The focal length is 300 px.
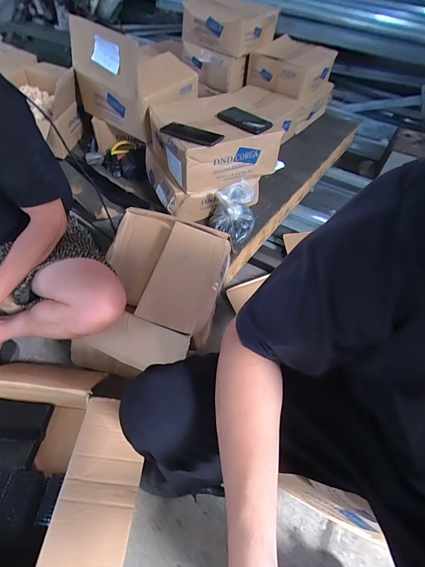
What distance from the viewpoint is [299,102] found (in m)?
1.427

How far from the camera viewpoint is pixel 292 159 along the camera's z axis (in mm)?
1260

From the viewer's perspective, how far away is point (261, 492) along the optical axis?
0.259 m

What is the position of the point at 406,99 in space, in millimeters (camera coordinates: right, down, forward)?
(1368, -1297, 2144)

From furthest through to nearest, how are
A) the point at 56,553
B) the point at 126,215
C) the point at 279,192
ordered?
the point at 279,192 > the point at 126,215 > the point at 56,553

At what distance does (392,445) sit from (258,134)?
0.786 meters

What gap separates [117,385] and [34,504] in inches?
10.83

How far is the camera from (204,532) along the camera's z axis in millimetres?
635

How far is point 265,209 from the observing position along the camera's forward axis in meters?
1.067

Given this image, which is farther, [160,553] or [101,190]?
[101,190]

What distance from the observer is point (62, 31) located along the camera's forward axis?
6.987 feet

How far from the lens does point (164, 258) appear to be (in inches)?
28.67

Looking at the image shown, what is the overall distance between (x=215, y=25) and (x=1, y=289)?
1613 mm

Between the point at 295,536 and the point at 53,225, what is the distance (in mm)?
875

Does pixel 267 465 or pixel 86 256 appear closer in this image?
pixel 267 465

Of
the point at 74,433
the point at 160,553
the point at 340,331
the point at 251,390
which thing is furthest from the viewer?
the point at 74,433

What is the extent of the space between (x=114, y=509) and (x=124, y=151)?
1.092m

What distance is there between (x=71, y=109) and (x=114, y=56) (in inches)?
13.76

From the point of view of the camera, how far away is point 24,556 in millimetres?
569

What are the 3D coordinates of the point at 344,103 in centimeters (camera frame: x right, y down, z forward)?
(98.0, -133.8, 225.9)

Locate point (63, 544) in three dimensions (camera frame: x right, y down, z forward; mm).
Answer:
(-247, 433, 504)

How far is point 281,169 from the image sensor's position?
3.986 feet

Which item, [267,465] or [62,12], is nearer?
[267,465]
